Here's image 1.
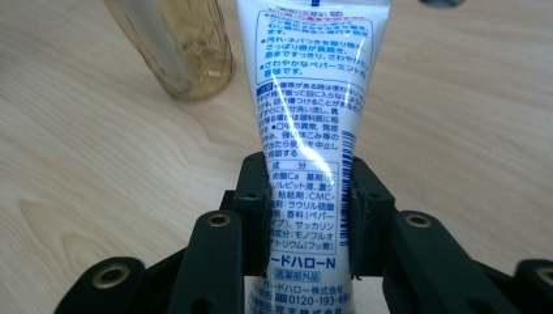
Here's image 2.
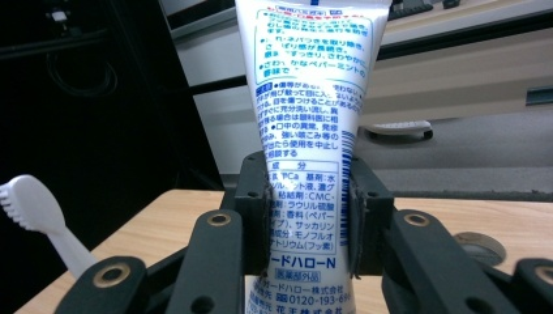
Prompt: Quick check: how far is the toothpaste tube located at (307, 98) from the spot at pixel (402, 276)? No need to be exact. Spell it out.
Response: two inches

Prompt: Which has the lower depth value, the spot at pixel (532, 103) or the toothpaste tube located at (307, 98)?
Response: the toothpaste tube located at (307, 98)

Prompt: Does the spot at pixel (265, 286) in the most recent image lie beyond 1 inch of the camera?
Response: yes

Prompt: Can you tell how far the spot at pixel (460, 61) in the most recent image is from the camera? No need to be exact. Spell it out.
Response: forty-one inches

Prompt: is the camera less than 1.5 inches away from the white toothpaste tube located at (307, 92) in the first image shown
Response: no

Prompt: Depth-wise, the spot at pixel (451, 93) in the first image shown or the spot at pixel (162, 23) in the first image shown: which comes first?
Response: the spot at pixel (162, 23) in the first image shown

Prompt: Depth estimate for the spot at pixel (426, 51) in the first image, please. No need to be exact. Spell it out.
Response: ten inches

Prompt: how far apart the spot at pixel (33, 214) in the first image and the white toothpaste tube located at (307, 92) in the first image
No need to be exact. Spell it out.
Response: ten inches

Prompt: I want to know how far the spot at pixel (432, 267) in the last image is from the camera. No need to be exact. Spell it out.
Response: two inches

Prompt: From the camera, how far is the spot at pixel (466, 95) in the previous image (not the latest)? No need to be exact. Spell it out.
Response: nine inches

